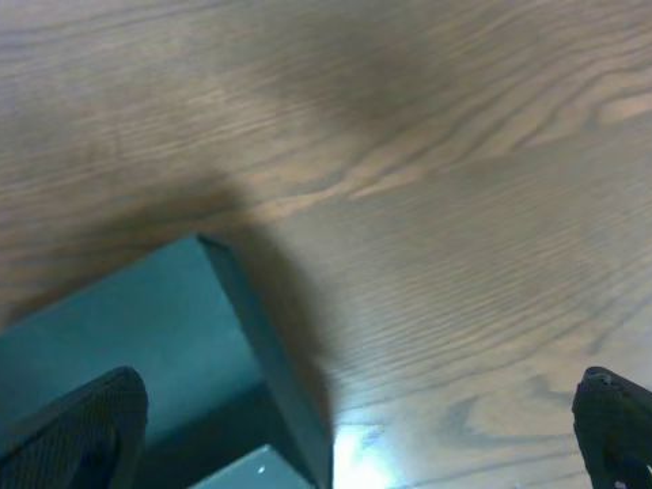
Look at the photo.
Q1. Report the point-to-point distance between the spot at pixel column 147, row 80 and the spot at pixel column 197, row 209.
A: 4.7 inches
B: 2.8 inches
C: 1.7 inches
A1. A: 4.7 inches

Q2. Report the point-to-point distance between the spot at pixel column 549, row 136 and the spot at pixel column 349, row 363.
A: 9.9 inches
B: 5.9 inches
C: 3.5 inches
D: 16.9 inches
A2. A: 9.9 inches

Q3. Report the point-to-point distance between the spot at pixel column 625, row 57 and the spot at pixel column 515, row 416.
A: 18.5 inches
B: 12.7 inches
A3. B: 12.7 inches

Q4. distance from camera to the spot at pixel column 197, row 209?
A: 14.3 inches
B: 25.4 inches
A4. A: 14.3 inches

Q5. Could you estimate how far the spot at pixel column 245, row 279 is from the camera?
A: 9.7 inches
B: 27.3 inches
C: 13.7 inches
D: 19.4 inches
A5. C: 13.7 inches

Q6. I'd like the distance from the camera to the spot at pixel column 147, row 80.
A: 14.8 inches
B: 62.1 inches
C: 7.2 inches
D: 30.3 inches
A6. A: 14.8 inches

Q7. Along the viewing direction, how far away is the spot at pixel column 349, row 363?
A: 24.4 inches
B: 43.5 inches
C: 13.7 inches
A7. C: 13.7 inches

